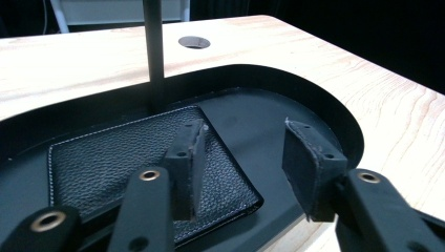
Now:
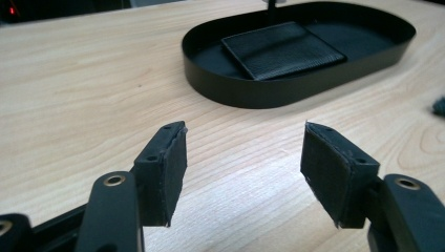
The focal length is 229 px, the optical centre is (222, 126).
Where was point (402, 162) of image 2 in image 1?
out of view
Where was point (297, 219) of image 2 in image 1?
out of view
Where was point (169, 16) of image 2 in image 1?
[16, 64]
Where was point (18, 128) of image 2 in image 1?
out of view
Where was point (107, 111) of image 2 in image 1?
out of view
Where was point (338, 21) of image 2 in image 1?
[267, 90]
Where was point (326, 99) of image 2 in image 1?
out of view
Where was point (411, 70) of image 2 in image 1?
hidden
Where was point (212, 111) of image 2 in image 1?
out of view
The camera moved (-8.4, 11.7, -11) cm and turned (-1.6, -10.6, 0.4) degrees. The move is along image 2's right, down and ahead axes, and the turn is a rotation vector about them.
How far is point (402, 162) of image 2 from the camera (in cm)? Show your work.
In image 1: out of view, so can't triangulate
Depth ≈ 16.8 cm
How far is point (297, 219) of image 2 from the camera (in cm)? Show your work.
In image 1: out of view, so can't triangulate
Depth ≈ 13.7 cm
